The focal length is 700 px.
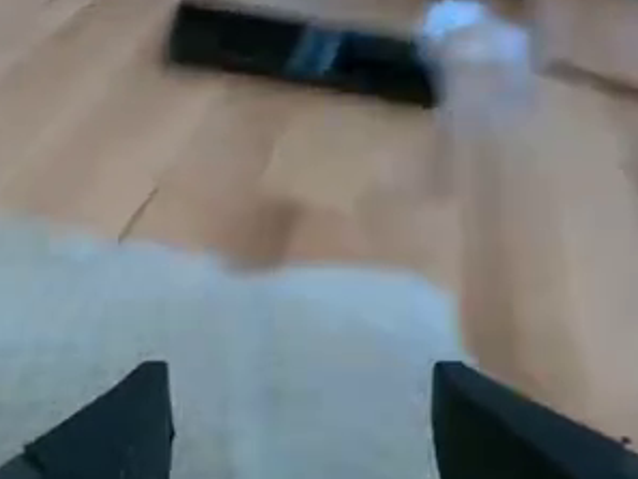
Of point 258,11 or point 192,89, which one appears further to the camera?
point 258,11

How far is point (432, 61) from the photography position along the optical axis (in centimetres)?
42.2

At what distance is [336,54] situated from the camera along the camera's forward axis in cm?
39.5

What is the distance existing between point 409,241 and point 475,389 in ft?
0.638

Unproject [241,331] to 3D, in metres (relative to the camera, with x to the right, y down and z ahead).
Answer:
(-0.026, 0.031, 0.228)

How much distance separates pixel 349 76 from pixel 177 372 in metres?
0.220

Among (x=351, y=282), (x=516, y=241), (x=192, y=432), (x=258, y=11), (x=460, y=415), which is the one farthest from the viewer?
(x=258, y=11)

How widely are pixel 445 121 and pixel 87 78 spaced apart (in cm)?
18.1

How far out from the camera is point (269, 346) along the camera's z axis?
22.7cm

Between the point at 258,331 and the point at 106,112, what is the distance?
0.462 feet

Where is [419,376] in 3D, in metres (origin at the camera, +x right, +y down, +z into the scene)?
(0.033, 0.046, 0.234)

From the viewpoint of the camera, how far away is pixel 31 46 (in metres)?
0.339

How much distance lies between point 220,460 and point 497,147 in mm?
230

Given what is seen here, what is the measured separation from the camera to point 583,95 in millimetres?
430

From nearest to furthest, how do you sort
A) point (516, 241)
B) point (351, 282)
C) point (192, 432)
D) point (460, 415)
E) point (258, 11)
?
point (460, 415) → point (192, 432) → point (351, 282) → point (516, 241) → point (258, 11)

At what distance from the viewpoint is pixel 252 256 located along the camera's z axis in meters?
0.261

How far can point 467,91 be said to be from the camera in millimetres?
402

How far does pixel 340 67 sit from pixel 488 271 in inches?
6.15

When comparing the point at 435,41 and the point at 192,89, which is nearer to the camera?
the point at 192,89

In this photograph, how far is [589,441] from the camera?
80 mm

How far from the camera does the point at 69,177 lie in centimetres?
27.1

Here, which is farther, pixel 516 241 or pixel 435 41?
pixel 435 41

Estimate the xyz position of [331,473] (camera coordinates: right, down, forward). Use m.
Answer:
(0.003, 0.068, 0.200)
